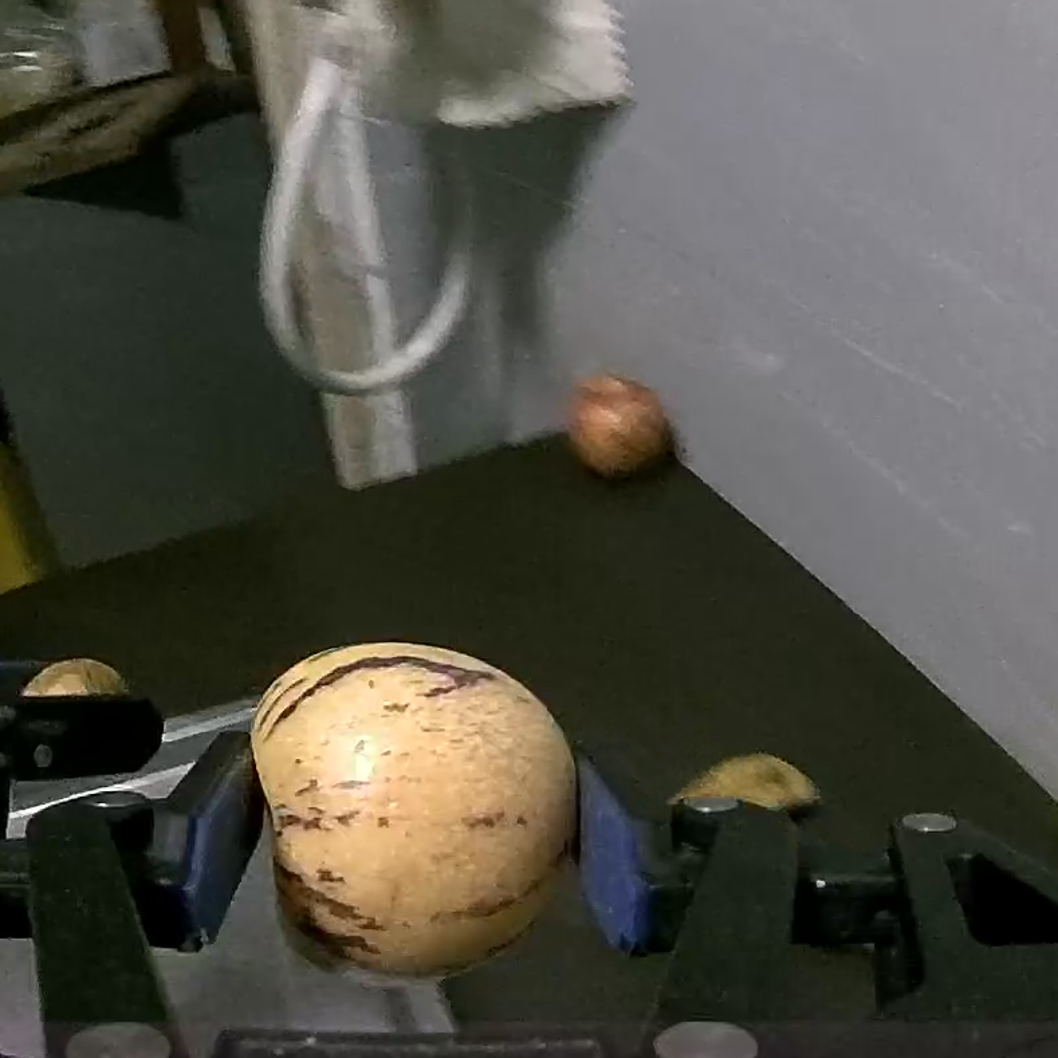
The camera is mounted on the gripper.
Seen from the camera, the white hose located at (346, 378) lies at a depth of 79.6 cm.
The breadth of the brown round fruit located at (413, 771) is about 4.0 cm.
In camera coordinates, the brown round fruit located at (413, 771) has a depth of 12.1 cm.
